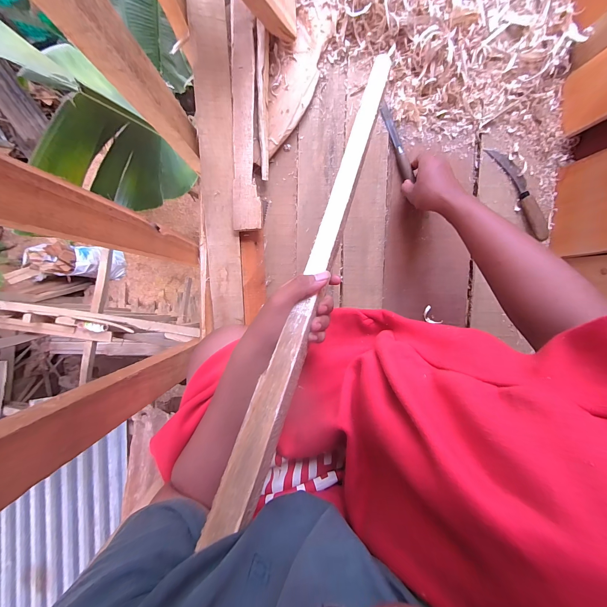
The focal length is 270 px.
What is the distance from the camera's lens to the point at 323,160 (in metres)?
0.536

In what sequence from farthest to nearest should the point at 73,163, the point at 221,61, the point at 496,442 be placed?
the point at 73,163 > the point at 221,61 > the point at 496,442

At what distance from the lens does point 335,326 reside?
1.446 ft

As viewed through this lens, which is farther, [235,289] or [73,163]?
[73,163]

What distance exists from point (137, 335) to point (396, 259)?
5.810 ft

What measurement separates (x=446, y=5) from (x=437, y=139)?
0.681 feet

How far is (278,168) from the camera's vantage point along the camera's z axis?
1.769 ft

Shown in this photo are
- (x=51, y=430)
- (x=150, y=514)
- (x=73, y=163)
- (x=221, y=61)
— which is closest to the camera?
(x=51, y=430)

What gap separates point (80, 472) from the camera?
122.3 centimetres

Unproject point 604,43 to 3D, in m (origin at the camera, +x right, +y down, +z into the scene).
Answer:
(0.499, -0.431, 0.452)

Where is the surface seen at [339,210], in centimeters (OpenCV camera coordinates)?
(4.7, -12.0, 35.4)

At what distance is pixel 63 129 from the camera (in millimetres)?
515

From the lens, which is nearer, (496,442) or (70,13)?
(496,442)

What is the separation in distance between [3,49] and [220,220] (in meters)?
0.575

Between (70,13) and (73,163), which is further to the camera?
(73,163)

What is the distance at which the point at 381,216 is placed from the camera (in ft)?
1.771

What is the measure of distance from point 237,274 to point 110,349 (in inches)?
99.52

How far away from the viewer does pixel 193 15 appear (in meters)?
0.448

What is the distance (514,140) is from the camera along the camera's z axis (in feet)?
1.731

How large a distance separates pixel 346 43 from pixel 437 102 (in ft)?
0.664

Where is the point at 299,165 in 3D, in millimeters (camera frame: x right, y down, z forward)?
(-7, -273, 538)

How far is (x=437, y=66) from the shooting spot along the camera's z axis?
0.499 meters

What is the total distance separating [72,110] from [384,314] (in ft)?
2.221
